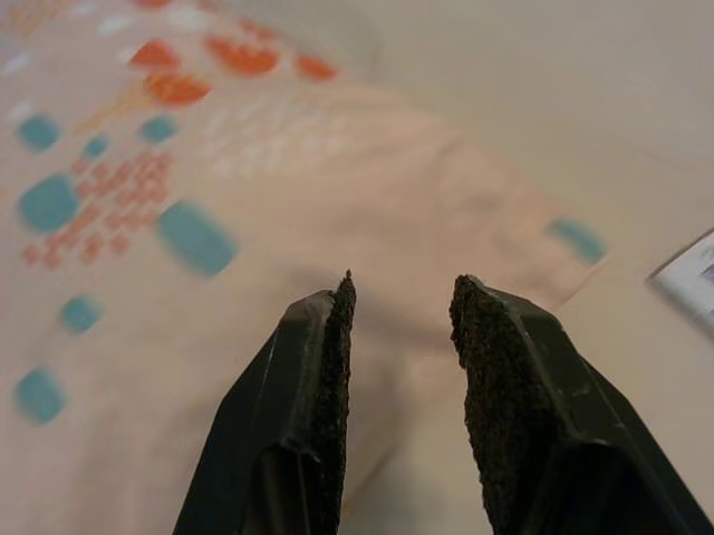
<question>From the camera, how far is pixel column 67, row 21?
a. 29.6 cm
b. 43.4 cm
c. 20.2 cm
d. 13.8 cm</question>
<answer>a.</answer>
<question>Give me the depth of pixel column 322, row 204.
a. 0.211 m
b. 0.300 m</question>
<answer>a.</answer>
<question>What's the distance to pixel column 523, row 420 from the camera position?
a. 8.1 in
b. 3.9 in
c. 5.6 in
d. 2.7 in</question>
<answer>d.</answer>
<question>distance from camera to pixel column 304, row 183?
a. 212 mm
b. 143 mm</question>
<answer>a.</answer>
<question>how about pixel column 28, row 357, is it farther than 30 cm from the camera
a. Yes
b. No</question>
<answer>b.</answer>
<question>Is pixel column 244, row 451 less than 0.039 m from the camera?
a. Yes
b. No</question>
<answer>b.</answer>
